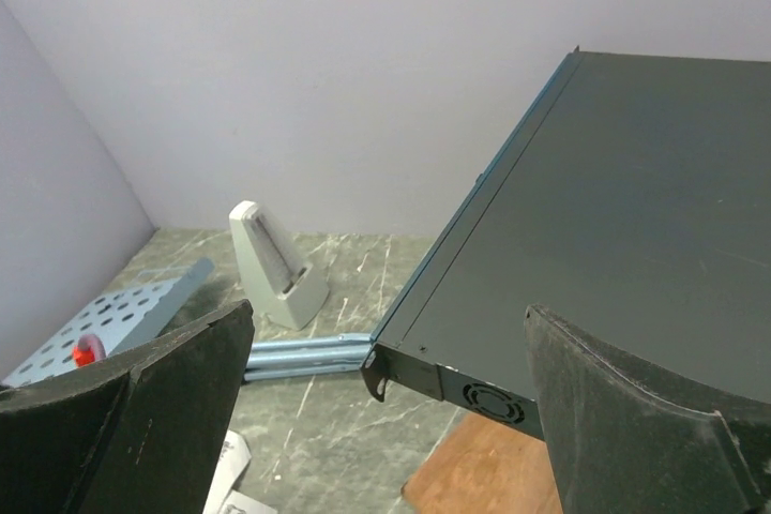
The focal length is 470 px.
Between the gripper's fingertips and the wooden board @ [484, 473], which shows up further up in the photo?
the gripper's fingertips
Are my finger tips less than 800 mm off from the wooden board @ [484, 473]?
yes
